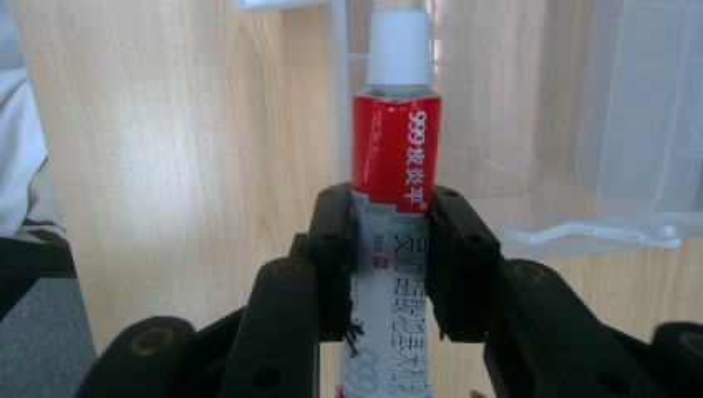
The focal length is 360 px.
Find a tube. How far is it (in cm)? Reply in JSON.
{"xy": [397, 111], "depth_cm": 8.3}
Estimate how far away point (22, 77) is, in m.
0.241
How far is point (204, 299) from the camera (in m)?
0.264
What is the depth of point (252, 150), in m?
0.245
